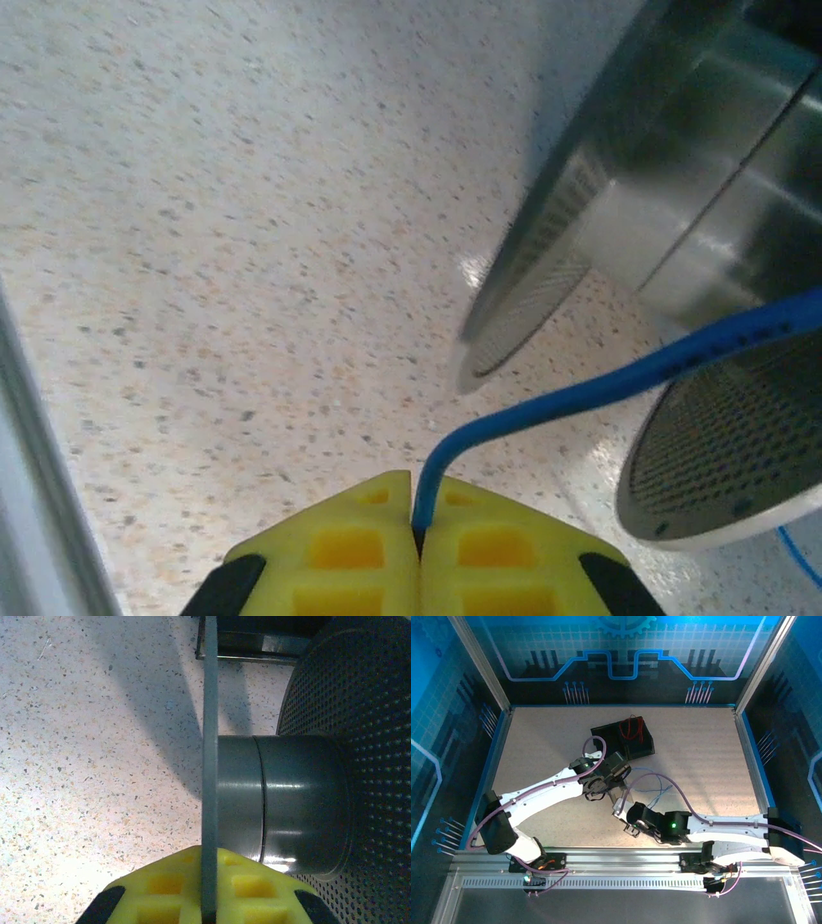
Operator: Is pixel [358, 45] set back farther from the camera than pixel [467, 515]? Reply YES or NO.
Robot: YES
Operator: What depth does the camera see pixel [242, 407] at? Measure in cm. Just the number.
Robot: 20.3
Operator: Along the viewing direction, how far away is pixel [420, 292]? Measure in cm. Just the number.
Robot: 23.7
Operator: how far away is pixel [102, 228] from the camera in this shot
Measure in cm. Just the number.
Robot: 21.7
Operator: Tell me the distance between the camera and pixel [304, 390]. Measure in cm. Just the number.
Robot: 21.0
Operator: In this photo, does pixel [723, 566] lie less than 10 cm from the point the shot was taken from? Reply YES or NO.
Robot: NO
Operator: Please compute the straight-line distance between pixel [723, 566] and pixel [304, 390]. Measure in cm. Just the number.
Robot: 20.0
